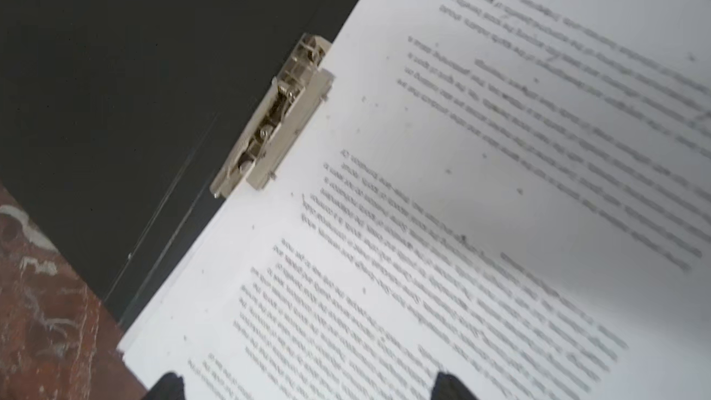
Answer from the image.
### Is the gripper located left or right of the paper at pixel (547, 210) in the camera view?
left

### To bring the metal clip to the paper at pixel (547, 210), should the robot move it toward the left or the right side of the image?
right

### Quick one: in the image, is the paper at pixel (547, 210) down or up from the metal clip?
down

